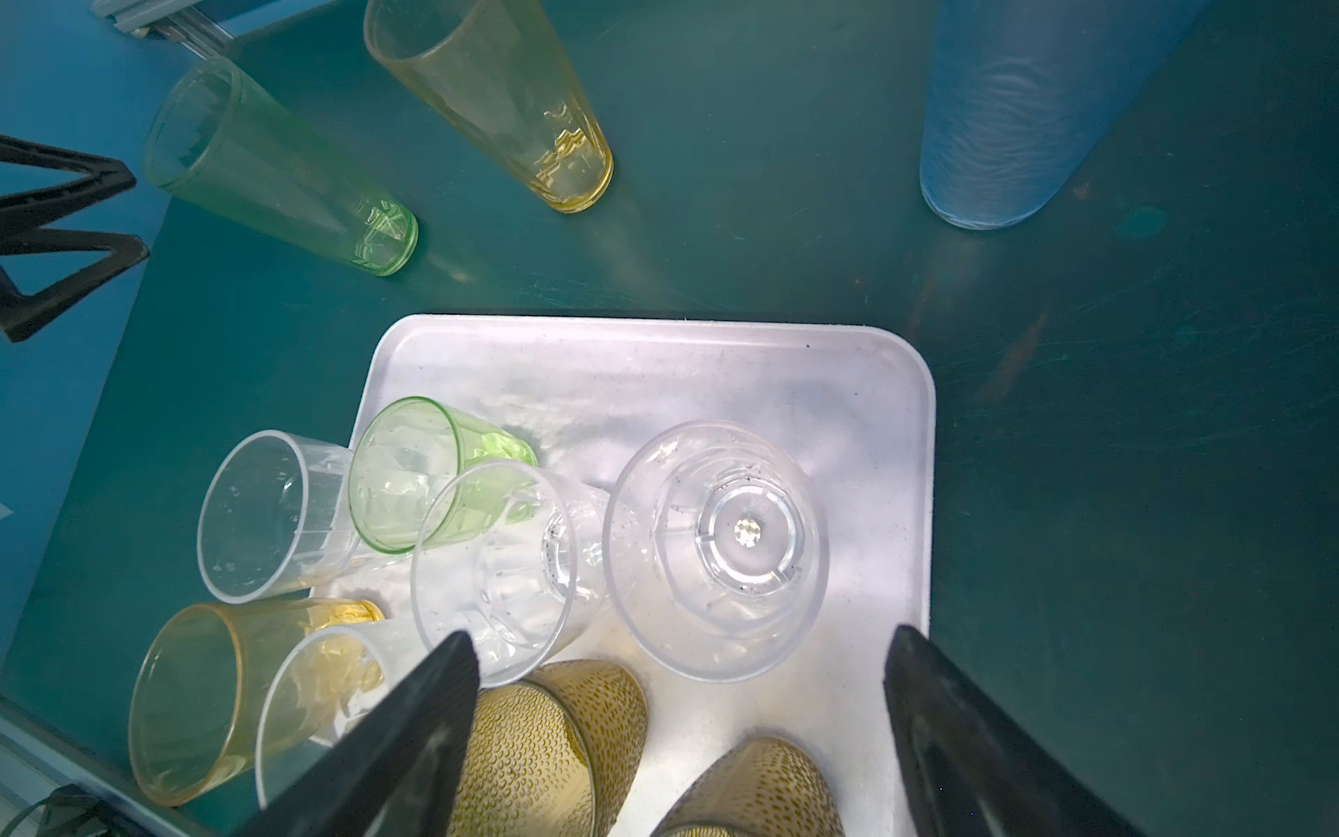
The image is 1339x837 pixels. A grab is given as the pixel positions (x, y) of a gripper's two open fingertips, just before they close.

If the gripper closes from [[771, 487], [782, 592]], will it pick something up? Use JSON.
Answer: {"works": false, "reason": "finger_hits_object"}

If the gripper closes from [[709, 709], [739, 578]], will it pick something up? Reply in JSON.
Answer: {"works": true}

